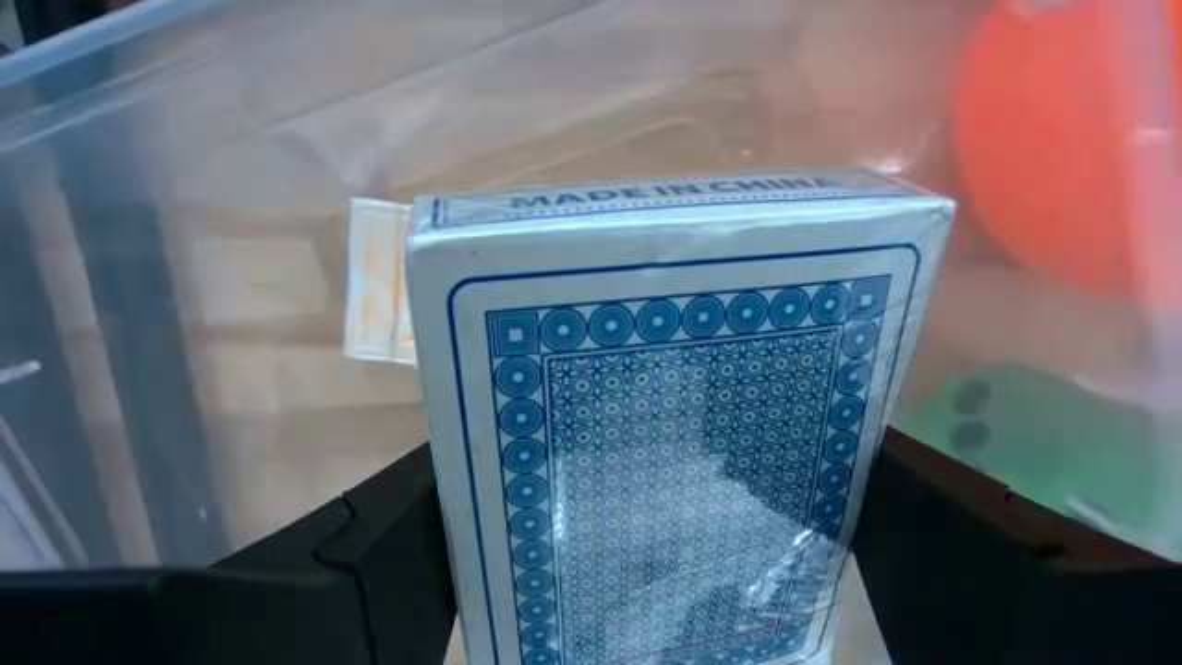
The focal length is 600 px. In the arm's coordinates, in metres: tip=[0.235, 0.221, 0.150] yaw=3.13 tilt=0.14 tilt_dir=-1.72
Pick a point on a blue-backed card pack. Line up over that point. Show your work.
Blue-backed card pack: at (675, 425)
Spot straight below the gripper: (651, 442)
Gap right in the picture ~ 0.000 m
Gap up in the picture ~ 0.015 m
Picture right, in the arm's axes = (cos(yaw), sin(yaw)) = (cos(3.13), sin(3.13)) = (-1.000, 0.012)
Picture up, in the arm's axes = (-sin(yaw), cos(yaw)) = (-0.012, -1.000)
Move = gap right * picture right + gap up * picture up = 0.000 * (-1.000, 0.012) + 0.015 * (-0.012, -1.000) = (0.000, -0.015) m
Goal = tip + move = (0.235, 0.221) + (0.000, -0.015) = (0.235, 0.206) m
Length of the move = sqrt(0.000**2 + (-0.015)**2) = 0.015 m
Already lined up (within 0.02 m)? 0.015 < 0.02, so yes
